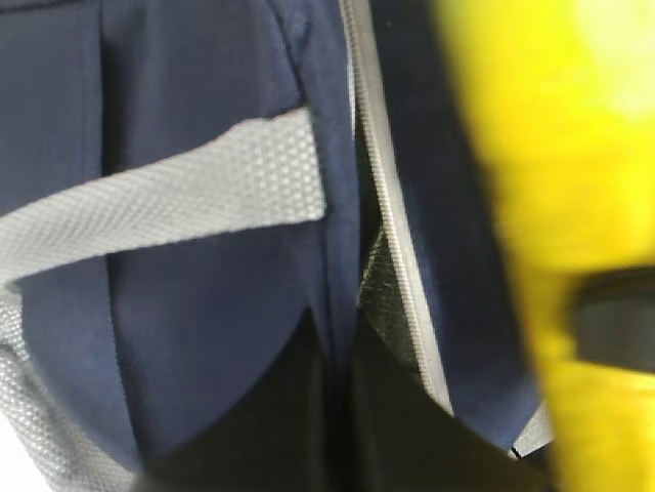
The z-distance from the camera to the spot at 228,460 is 0.060 meters.
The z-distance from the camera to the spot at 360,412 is 0.076 meters.
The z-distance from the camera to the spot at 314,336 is 0.101 meters.
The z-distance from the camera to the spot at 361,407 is 0.077 meters.
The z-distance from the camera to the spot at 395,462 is 0.060 meters.
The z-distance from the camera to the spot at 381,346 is 0.098 meters.
